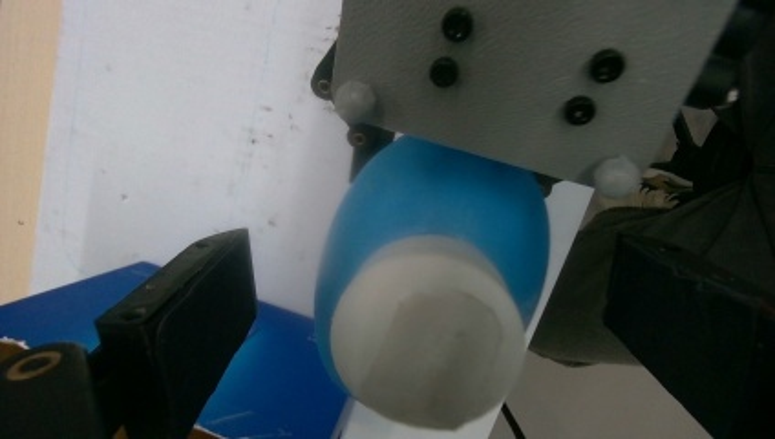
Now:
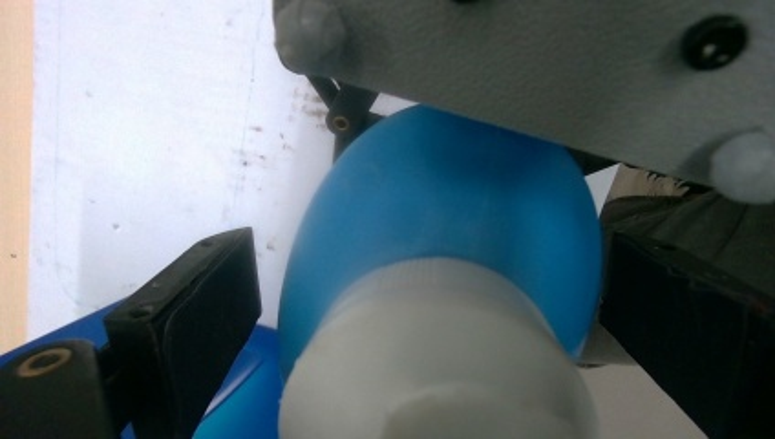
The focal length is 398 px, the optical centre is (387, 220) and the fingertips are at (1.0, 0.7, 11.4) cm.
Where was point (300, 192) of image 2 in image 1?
[306, 172]
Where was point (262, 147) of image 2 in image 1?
[271, 126]
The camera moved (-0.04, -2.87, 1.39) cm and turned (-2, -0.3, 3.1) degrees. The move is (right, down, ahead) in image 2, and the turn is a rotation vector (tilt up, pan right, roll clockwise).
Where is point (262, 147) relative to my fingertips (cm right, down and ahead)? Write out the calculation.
In image 1: (271, 126)
Lens distortion: small
Without the rotation = (271, 126) rotated by (2, 0.3, -3.1) degrees = (267, 118)
Shift in y = 118 - 147 = -29 px
Pixels from centre = 118 - 220 = -102 px
Depth = (focal length * move down - pixels from centre * move ahead) / shift = (398 * (-2.87) - (-102) * 1.39) / (-29) = (-1142.26 - (-141.78)) / (-29) = -1000.48 / (-29) = 34.5 cm
Right of the camera = (x - centre x) * depth / focal length = (262 - 387) * 34.5 / 398 = -10.8 cm
Down from the camera = (y - centre y) * depth / focal length = (147 - 220) * 34.5 / 398 = -6.3 cm
Offset = (right, down, depth) - fingertips = (-10.8, -6.3, 34.5) - (1.0, 0.7, 11.4) = (-11.8, -7.0, 23.1) cm
Between the fingers? no
